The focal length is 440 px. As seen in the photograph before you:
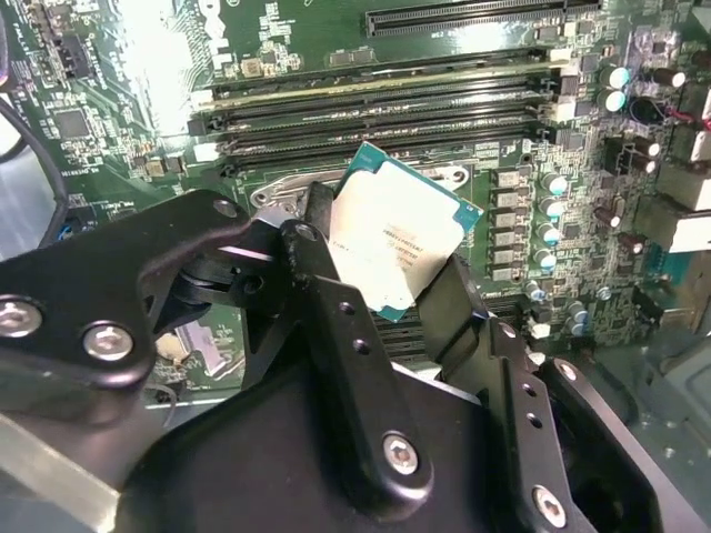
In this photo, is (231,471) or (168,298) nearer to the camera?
(231,471)

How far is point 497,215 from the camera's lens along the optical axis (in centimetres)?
21.3

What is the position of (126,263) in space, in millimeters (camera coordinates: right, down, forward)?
(-39, 0, 75)

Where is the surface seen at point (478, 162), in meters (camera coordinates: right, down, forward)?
(0.058, -0.048, 0.206)

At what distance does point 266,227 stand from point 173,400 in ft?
0.613

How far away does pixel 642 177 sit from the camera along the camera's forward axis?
0.212 m

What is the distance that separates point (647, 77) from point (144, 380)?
225 millimetres

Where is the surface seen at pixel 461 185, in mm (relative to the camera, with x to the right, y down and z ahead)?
(52, -38, 211)

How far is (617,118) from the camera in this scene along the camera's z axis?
0.648 ft

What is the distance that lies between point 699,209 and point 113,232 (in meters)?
0.225

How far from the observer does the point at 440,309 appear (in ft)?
0.462

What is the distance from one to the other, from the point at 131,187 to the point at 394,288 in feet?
0.455

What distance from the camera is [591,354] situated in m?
0.262

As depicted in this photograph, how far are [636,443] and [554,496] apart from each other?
0.040m

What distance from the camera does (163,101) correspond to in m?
0.188

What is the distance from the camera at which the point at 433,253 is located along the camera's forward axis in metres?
0.145

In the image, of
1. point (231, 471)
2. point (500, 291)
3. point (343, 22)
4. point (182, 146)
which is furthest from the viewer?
point (500, 291)

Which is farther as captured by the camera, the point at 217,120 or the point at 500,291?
the point at 500,291

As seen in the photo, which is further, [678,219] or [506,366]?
[678,219]

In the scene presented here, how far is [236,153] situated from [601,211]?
0.178 m

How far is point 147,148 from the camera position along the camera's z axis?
0.645 feet

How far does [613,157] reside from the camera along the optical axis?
200 millimetres

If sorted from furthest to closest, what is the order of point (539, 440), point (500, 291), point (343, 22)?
point (500, 291)
point (343, 22)
point (539, 440)
